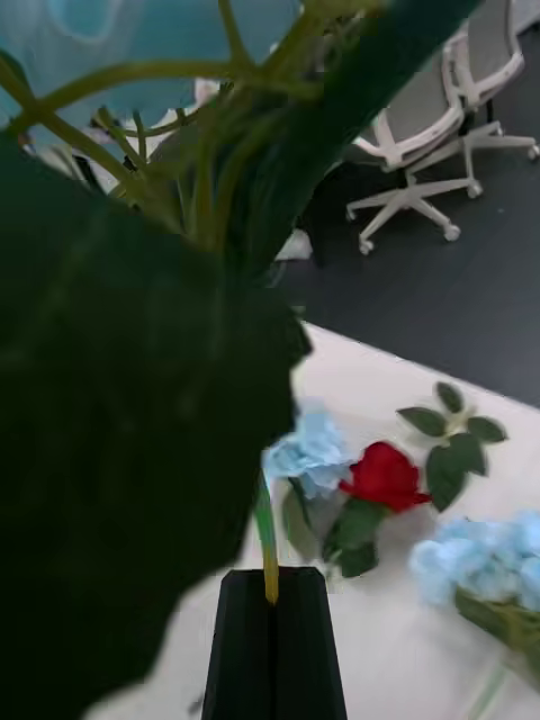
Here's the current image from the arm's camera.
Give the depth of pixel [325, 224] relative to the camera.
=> Approximately 2.566 metres.
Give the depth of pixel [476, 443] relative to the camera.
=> Approximately 0.483 metres.
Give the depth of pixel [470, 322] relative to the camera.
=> Approximately 1.640 metres.
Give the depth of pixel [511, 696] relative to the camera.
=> Approximately 0.332 metres.
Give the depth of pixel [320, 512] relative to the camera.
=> Approximately 0.494 metres.
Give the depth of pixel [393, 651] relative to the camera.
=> Approximately 0.377 metres.
